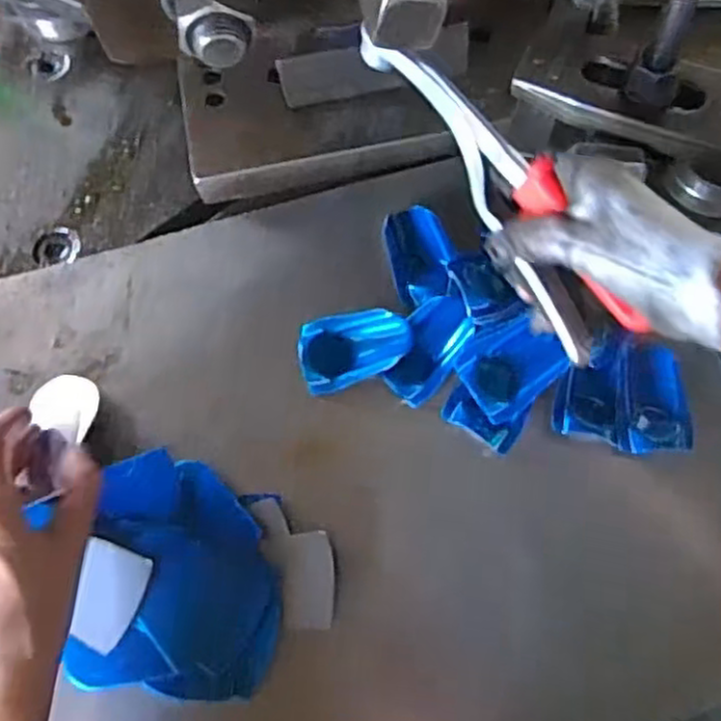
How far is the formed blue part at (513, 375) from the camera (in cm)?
40.7
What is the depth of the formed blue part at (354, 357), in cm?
43.1
